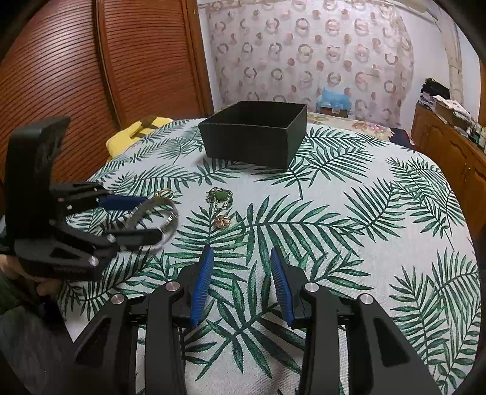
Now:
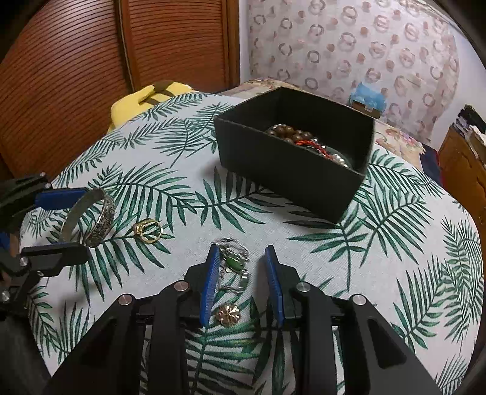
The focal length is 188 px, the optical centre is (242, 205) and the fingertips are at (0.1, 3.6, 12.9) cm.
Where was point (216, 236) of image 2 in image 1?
[209, 188]
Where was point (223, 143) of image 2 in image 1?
[206, 139]
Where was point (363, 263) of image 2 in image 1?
[311, 185]
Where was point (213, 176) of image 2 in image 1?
[202, 163]
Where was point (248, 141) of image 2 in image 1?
[221, 132]
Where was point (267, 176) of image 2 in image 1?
[237, 153]
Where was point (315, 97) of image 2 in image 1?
[272, 103]
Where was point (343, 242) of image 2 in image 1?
[293, 177]
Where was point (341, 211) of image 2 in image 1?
[285, 157]
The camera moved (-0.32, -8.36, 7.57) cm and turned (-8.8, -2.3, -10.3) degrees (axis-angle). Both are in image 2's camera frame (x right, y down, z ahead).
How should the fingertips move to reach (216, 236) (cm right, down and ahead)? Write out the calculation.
Same point in image 1: (209, 188)
Lens distortion: small
Corrected for the turn = (209, 188) rotated by (8.8, 2.3, 10.3) degrees = (222, 153)
Disparity in y = 153 - 236 = -83 px
Pixels from centre = 153 - 205 = -52 px
Depth = (focal length · move down - pixels from centre · move ahead) / disparity = (188 · (-8.36) - (-52) · 7.57) / (-83) = (-1571.68 - (-393.64)) / (-83) = -1178.04 / (-83) = 14.2 cm
Right of the camera = (x - centre x) · depth / focal length = (216 - 242) · 14.2 / 188 = -2.0 cm
Down from the camera = (y - centre y) · depth / focal length = (236 - 205) · 14.2 / 188 = 2.3 cm
Offset = (right, down, depth) - fingertips = (-2.0, 2.3, 14.2) - (0.1, 3.6, 12.9) = (-2.1, -1.3, 1.3) cm
Between the fingers? no
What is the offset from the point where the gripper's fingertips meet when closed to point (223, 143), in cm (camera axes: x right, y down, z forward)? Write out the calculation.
Same point in image 1: (206, 139)
Lens distortion: too large to triangulate
Depth by eye ≈ 16.2 cm
Right of the camera ≈ -1.7 cm
Down from the camera ≈ -5.6 cm
Offset = (right, down, depth) - fingertips = (-1.7, -5.6, 16.2) - (0.1, 3.6, 12.9) = (-1.8, -9.2, 3.3) cm
Between the fingers? no
